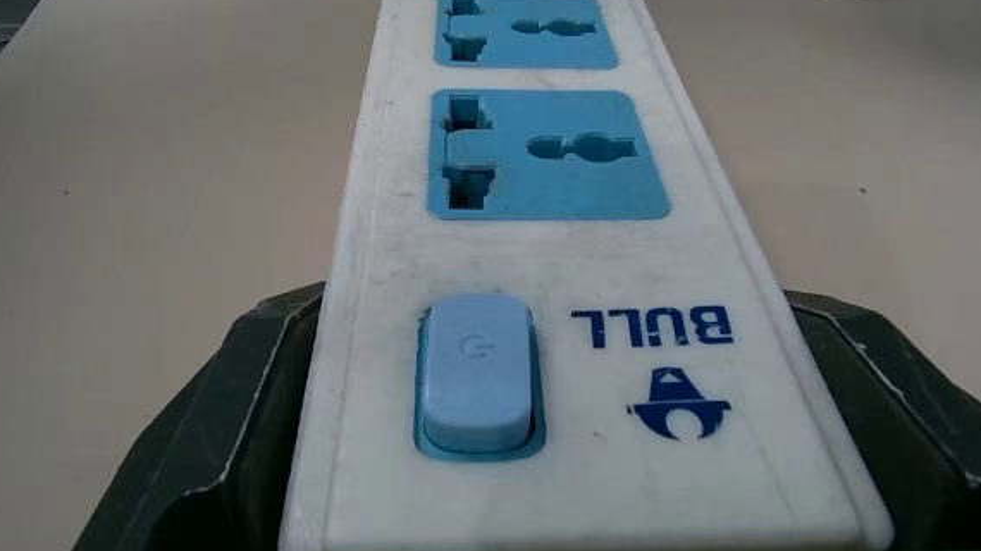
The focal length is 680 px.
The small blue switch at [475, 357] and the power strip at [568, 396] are 1.0 centimetres apart.
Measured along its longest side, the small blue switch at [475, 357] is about 1.6 centimetres.
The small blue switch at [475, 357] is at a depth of 6.4 centimetres.
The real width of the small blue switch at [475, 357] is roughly 1.1 centimetres.
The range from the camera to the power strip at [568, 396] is 6.5 centimetres.
